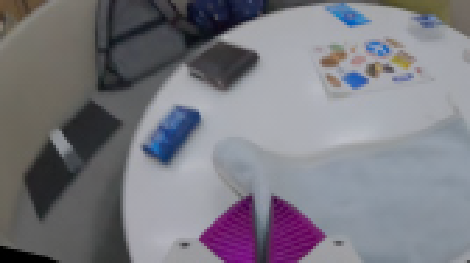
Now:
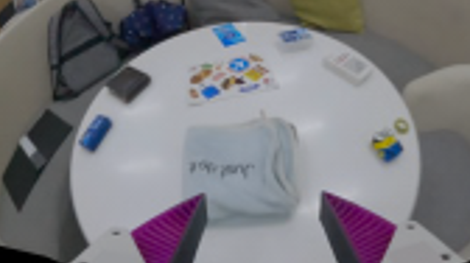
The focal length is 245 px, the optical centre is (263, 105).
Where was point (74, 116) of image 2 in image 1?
[126, 109]
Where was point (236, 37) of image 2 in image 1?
[359, 18]
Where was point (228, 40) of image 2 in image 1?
[350, 20]
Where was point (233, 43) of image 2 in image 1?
[358, 24]
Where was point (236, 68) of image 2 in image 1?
[376, 53]
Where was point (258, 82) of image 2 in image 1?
[410, 71]
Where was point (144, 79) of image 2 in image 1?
[248, 59]
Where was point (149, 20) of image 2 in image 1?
[224, 3]
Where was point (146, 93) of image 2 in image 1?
[254, 77]
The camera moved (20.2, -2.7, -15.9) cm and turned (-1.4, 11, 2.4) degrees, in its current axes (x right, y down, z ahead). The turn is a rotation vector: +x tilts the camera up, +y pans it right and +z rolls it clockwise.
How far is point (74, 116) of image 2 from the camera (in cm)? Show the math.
Same point in image 1: (126, 109)
Lens distortion: too large to triangulate
Depth by eye ≈ 83.8 cm
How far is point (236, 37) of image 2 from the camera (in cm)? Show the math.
Same point in image 1: (359, 18)
Lens distortion: too large to triangulate
Depth by eye ≈ 73.5 cm
